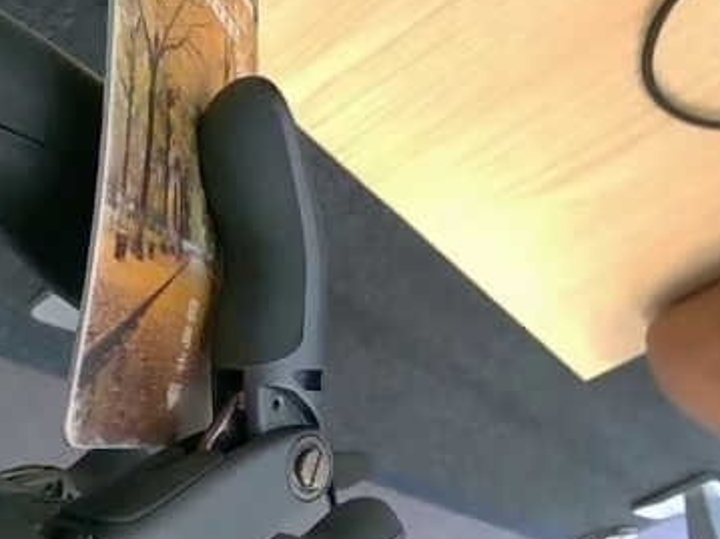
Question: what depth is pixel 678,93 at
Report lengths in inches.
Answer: 14.8

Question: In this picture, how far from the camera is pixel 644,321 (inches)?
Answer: 21.1

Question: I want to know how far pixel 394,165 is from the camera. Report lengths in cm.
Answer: 35.8

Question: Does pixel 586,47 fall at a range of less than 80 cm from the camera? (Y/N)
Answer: Y

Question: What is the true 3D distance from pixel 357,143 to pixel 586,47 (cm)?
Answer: 9.0

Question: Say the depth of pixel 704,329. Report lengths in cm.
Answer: 49.5

